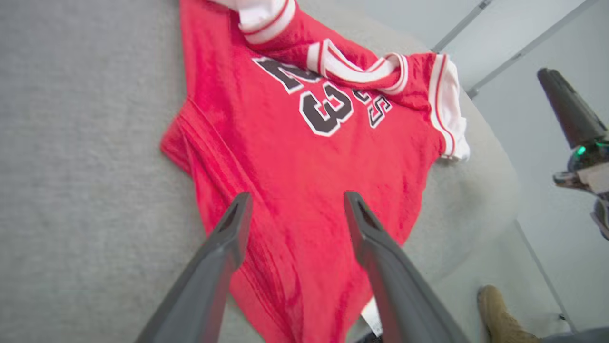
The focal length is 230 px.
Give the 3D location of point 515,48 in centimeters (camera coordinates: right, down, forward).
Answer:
(111.1, -70.7, 116.7)

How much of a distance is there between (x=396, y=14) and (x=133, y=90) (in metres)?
0.987

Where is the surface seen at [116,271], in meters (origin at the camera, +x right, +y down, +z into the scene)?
(-0.097, 0.046, 0.115)

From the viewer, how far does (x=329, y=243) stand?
0.594 ft

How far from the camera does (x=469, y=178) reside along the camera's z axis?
379 millimetres

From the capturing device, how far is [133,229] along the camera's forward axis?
0.126 metres

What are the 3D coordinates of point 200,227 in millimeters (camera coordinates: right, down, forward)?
(-66, 28, 144)

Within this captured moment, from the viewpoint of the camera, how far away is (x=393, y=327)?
5.8 centimetres

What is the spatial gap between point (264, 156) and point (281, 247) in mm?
69

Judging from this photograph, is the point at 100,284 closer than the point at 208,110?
Yes

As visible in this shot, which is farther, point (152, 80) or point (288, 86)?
point (288, 86)

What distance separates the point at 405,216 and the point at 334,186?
97mm

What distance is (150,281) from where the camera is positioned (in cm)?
12.1

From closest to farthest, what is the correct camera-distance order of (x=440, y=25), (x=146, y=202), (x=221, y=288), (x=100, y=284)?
(x=221, y=288) → (x=100, y=284) → (x=146, y=202) → (x=440, y=25)

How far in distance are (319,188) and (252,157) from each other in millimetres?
62

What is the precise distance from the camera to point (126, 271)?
0.386ft

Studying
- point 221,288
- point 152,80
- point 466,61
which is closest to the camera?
point 221,288

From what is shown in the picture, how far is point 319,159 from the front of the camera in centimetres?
20.9

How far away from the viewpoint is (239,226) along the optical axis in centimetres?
8.8

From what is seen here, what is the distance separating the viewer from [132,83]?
159 millimetres

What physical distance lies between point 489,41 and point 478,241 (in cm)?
128.8

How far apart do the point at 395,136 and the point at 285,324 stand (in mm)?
241
